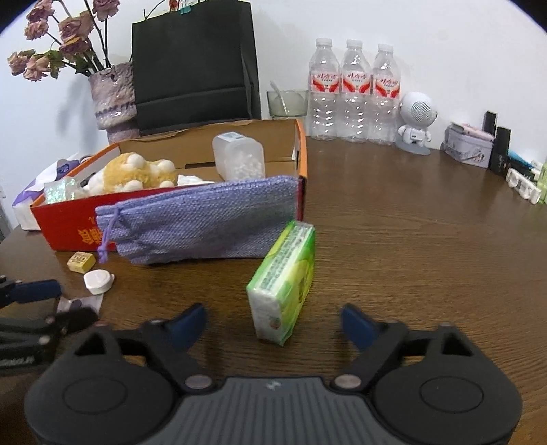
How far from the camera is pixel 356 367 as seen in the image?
62mm

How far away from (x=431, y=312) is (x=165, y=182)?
0.308 metres

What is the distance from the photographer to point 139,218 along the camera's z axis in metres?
0.148

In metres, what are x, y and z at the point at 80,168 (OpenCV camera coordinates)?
(-0.291, -0.118, 0.286)

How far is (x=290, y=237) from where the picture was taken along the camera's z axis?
0.156 meters

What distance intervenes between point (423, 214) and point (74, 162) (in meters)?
0.548

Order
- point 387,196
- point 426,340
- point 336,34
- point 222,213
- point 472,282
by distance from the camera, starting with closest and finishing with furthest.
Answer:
point 426,340
point 222,213
point 472,282
point 387,196
point 336,34

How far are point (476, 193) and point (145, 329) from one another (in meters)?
0.454

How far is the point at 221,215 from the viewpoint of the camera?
15.2 centimetres

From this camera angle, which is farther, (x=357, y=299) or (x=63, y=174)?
(x=63, y=174)

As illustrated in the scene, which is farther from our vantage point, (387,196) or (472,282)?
(387,196)

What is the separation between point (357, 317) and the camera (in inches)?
4.56

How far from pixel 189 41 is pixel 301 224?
44.5 centimetres

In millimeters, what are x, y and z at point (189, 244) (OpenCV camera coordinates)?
(-61, -1, 177)

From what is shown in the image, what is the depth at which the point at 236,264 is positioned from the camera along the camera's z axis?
212 mm

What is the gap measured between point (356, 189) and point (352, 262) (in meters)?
0.141

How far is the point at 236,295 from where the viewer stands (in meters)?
0.186

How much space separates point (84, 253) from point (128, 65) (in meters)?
0.464

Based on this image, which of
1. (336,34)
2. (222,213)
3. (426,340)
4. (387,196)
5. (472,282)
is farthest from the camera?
(336,34)

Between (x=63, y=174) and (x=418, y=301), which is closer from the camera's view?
(x=418, y=301)

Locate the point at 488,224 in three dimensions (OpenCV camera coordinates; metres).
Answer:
(0.276, -0.029, 0.242)

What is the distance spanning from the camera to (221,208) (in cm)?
14.7

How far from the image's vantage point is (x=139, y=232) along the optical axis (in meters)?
0.161
